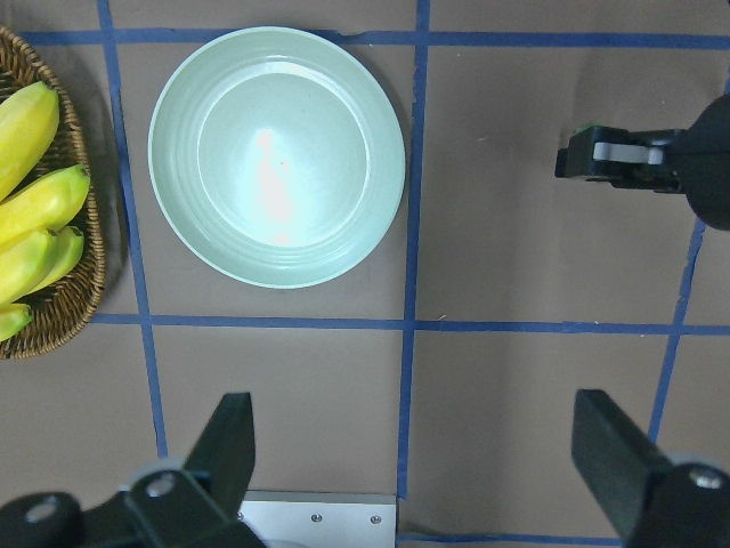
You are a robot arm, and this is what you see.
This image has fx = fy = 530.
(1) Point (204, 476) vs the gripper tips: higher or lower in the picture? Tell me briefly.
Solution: In the picture, point (204, 476) appears lower than the gripper tips.
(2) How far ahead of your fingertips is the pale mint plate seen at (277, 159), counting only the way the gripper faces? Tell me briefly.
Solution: I'd say 11.3 inches.
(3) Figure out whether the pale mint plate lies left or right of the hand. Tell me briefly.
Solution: From what I can see, left.
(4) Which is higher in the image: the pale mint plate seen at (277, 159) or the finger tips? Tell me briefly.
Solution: The pale mint plate seen at (277, 159) is higher in the image.
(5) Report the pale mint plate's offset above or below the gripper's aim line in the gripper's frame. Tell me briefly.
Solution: About 2.8 inches up.
